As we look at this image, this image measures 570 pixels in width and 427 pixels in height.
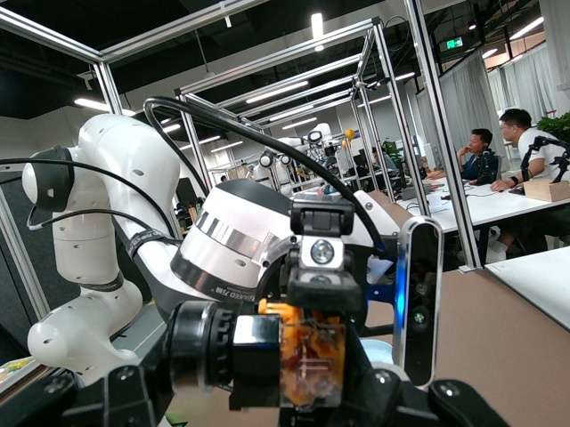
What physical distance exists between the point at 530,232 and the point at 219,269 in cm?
243.8

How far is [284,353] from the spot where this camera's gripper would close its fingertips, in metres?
0.016

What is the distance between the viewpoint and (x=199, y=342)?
173mm

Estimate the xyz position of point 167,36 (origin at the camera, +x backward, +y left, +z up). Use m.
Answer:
(-1.292, 0.451, 0.677)

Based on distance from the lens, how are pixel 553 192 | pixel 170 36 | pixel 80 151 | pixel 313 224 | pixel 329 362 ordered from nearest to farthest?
pixel 329 362 < pixel 313 224 < pixel 80 151 < pixel 170 36 < pixel 553 192

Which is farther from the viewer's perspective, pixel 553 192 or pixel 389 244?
pixel 553 192

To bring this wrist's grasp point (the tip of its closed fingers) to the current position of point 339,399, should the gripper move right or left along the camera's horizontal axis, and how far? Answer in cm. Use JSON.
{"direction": "right", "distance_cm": 3.7}

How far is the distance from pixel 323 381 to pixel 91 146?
0.436 metres

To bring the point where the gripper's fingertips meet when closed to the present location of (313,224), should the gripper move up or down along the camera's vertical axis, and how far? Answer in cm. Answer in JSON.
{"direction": "up", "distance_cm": 5.4}

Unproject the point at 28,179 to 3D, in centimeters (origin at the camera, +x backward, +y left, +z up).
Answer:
(-46.3, 35.1, 4.8)

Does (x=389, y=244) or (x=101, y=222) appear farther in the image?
(x=101, y=222)

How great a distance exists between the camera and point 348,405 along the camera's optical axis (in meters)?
0.093

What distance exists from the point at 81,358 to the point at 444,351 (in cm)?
79.6

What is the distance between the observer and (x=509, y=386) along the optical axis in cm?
67.9

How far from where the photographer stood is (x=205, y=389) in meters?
0.171

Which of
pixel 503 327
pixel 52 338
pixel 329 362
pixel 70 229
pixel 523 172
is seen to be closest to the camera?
pixel 329 362

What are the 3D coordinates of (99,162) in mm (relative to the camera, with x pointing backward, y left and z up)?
(-450, 247, 69)

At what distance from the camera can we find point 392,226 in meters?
0.268

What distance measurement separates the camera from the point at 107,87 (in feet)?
4.432

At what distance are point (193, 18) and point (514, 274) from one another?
1.426 m

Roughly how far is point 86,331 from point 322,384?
1.997 feet

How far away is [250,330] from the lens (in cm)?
17.5

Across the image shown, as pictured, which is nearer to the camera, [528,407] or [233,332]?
[233,332]

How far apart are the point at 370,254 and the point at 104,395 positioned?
211 millimetres

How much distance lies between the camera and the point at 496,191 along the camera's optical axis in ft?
7.923

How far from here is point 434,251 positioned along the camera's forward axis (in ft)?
0.576

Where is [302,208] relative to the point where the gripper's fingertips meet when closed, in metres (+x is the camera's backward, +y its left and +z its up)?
(-0.041, -0.020, 0.063)
